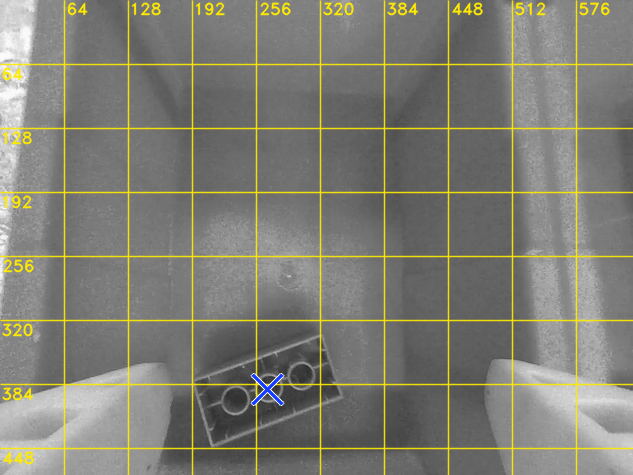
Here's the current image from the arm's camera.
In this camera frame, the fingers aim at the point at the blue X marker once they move down.
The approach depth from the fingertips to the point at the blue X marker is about 65 mm.
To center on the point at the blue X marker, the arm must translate left.
